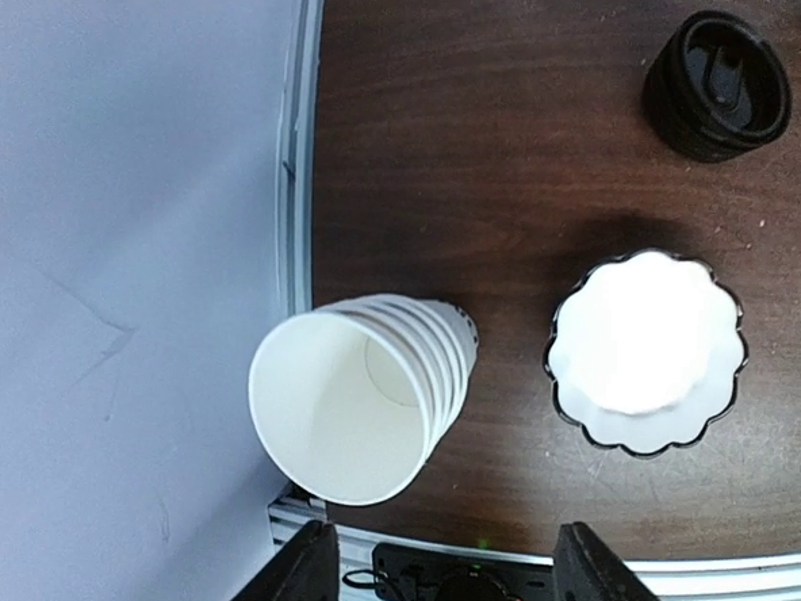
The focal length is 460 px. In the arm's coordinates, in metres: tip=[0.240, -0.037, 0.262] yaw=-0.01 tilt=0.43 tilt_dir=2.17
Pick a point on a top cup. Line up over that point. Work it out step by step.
Top cup: pixel (717, 92)
Spot straight below the gripper: (532, 357)
Error right in the image ≈ 0.123 m
Error up in the image ≈ 0.177 m
Image right, in the arm's axes = (cos(yaw), sin(yaw)) = (cos(-0.01), sin(-0.01)) = (1.000, -0.010)
Image up, in the arm's axes = (-sin(yaw), cos(yaw)) = (0.010, 1.000)
Move = error right · image right + error up · image up = 0.123 · (1.000, -0.010) + 0.177 · (0.010, 1.000) = (0.125, 0.176) m
Goal = tip + move = (0.240, -0.037) + (0.125, 0.176) = (0.365, 0.139) m
Length of the move = √(0.125² + 0.176²) = 0.216 m
Lined up already (within 0.02 m)? 0.216 ≥ 0.02, so no
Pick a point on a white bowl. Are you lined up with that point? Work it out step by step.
White bowl: pixel (644, 360)
Spot straight below the gripper: (532, 357)
Error right in the image ≈ 0.084 m
Error up in the image ≈ 0.002 m
Image right, in the arm's axes = (cos(yaw), sin(yaw)) = (cos(-0.01), sin(-0.01)) = (1.000, -0.010)
Image up, in the arm's axes = (-sin(yaw), cos(yaw)) = (0.010, 1.000)
Move = error right · image right + error up · image up = 0.084 · (1.000, -0.010) + 0.002 · (0.010, 1.000) = (0.084, 0.001) m
Goal = tip + move = (0.240, -0.037) + (0.084, 0.001) = (0.324, -0.036) m
Length of the move = √(0.084² + 0.001²) = 0.084 m
Lined up (within 0.02 m)? 0.084 ≥ 0.02, so no
